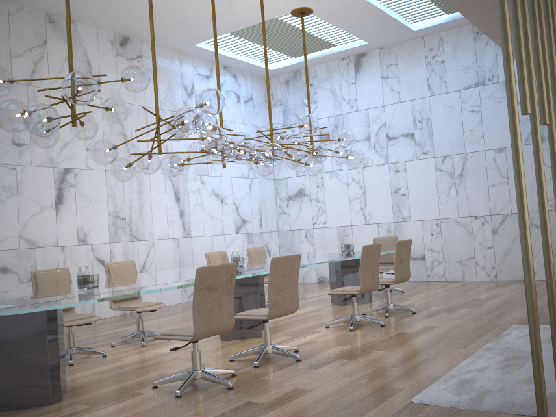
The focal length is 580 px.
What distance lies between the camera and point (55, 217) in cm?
902

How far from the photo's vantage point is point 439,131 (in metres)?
11.6

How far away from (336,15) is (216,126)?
5328 mm

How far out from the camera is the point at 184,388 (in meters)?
4.54

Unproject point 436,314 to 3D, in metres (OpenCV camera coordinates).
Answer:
(2.08, 1.38, 7.58)

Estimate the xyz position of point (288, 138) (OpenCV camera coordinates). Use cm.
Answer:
(14, -99, 811)

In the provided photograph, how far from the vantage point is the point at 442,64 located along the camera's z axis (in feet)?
37.9

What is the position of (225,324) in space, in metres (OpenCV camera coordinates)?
(-0.43, 0.96, 4.77)

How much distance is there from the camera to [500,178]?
35.9 feet

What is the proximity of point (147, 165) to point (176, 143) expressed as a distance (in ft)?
15.9

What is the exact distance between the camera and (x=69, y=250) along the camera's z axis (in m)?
9.17

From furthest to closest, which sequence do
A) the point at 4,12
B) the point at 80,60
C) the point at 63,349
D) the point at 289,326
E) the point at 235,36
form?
the point at 235,36 → the point at 80,60 → the point at 4,12 → the point at 289,326 → the point at 63,349

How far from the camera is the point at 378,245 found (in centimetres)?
710

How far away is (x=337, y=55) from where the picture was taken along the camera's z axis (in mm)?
12628

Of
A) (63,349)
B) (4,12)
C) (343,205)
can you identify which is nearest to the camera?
(63,349)

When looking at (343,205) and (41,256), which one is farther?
(343,205)

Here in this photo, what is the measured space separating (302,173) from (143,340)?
7412 millimetres

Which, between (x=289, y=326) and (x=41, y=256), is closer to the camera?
(x=289, y=326)

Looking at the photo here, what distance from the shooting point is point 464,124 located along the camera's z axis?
1131cm

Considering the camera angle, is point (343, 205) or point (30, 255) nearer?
point (30, 255)

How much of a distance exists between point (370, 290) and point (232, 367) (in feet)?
7.62

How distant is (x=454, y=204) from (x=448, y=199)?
0.51ft

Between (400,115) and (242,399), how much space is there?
8953 millimetres
